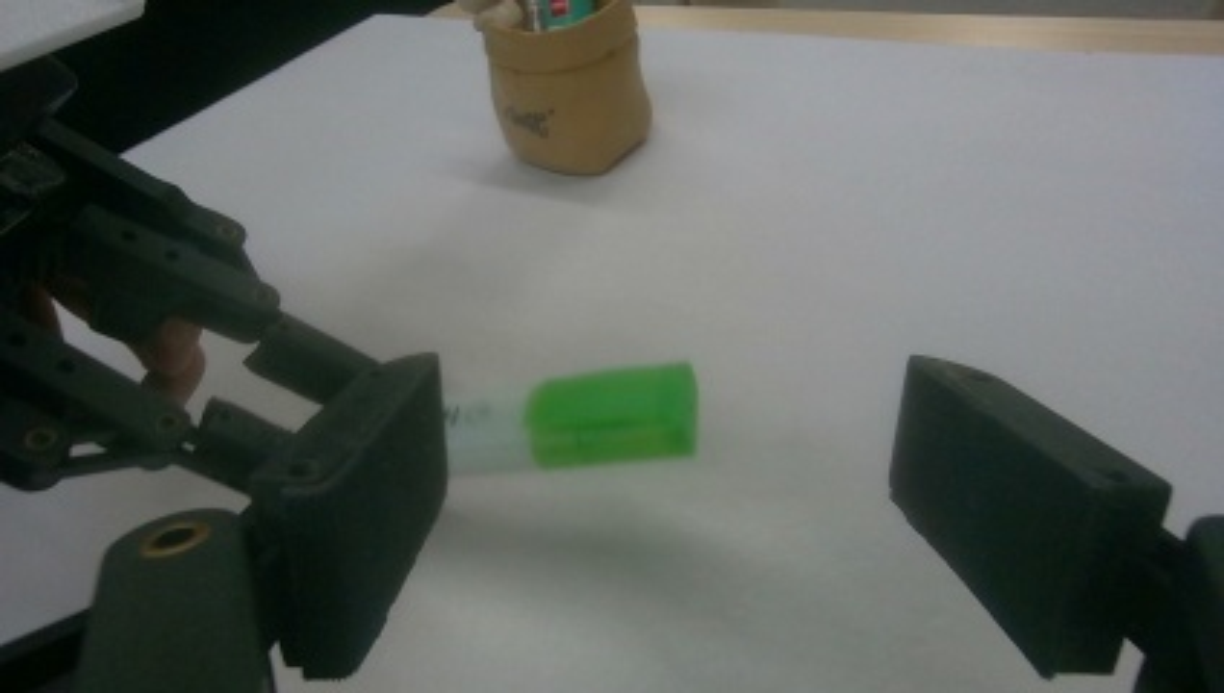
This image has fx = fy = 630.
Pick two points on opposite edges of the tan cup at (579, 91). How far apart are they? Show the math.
Actual size ≈ 7.8 cm
Opposite edges: (494, 107), (639, 80)
Size in pixels = √((639 − 494)² + (107 − 80)²) = 147 px
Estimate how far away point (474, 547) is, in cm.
19.6
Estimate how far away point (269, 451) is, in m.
0.155
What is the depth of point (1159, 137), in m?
0.274
